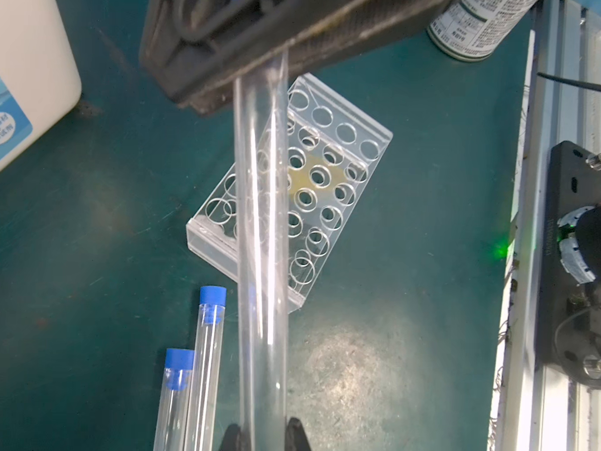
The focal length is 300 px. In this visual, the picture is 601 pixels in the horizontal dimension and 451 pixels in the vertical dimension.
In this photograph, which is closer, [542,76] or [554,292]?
[554,292]

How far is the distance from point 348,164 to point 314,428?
15.1cm

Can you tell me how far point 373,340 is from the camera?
0.650 ft

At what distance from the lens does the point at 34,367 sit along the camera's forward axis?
0.430 feet

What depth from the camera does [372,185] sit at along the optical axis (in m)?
0.241

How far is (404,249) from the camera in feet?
0.754

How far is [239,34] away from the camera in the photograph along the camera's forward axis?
67 mm

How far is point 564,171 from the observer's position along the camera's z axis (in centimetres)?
29.6

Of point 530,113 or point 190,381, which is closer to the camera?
point 190,381

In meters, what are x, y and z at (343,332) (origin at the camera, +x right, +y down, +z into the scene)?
(0.027, 0.065, 0.193)

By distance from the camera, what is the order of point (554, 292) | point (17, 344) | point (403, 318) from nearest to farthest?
point (17, 344) < point (403, 318) < point (554, 292)

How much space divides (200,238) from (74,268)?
0.076 metres

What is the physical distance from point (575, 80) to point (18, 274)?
1.656 feet

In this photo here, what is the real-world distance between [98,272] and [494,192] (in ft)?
0.995

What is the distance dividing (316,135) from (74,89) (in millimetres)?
145

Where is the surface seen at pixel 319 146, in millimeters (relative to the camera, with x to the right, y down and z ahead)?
(10, -45, 197)

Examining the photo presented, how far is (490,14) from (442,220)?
0.163m

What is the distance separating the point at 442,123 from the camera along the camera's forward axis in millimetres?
287

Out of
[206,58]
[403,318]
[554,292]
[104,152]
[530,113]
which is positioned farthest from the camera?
[530,113]

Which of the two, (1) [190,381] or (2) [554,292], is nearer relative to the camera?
(1) [190,381]

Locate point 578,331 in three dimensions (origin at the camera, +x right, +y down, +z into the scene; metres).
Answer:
(0.195, 0.071, 0.235)

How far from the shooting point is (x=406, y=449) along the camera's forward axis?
18.1 cm

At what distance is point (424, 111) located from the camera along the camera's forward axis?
0.285m
